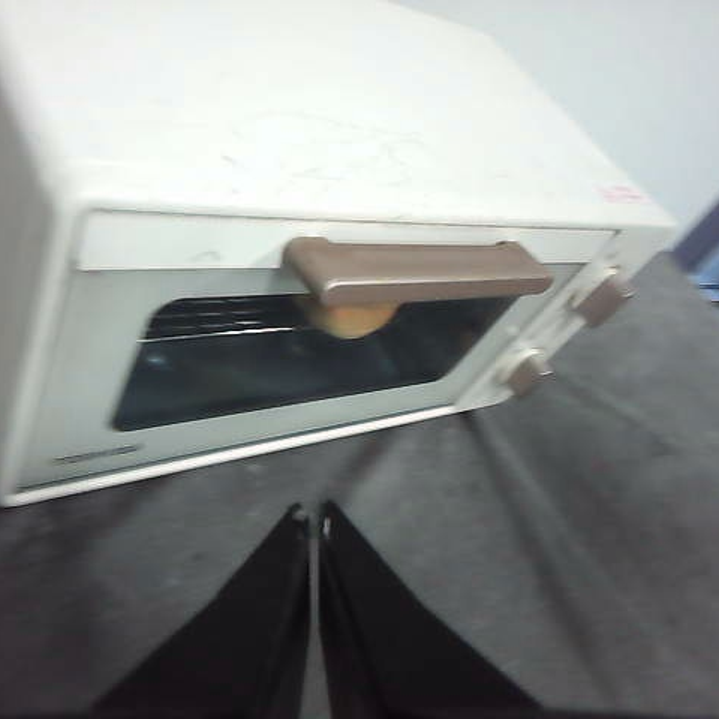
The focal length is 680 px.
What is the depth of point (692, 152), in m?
1.281
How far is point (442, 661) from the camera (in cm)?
7.2
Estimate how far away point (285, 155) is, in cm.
25.3
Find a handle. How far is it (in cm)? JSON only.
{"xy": [342, 273], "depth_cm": 24.2}
